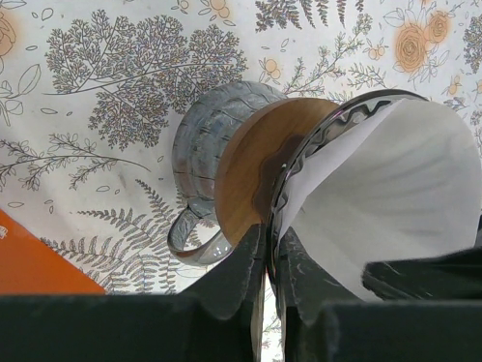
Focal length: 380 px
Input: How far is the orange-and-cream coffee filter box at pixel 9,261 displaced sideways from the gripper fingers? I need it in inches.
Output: Best guess: 5.8 inches to the left.
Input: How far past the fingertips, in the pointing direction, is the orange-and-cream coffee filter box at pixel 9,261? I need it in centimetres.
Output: Close to 1.9 centimetres.
